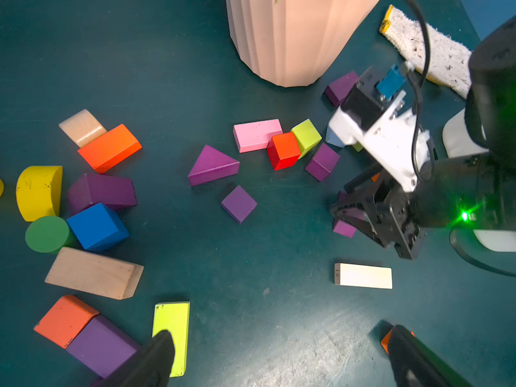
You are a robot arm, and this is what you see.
wrist view, fingers at the cube seen at <282, 148>, up or down? Format: JSON
=> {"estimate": "up"}
How far does the cube seen at <282, 148> sit to either side of the jaws? In cm, please. Format: JSON Count right as positive.
=> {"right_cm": 0.4}
Which direction, left or right, aligns the end effector with the purple brick seen at <239, 204>? Format: JSON
=> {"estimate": "left"}
What is the distance between the camera and the cube seen at <282, 148>? In cm, please. Format: JSON
=> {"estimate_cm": 25.6}
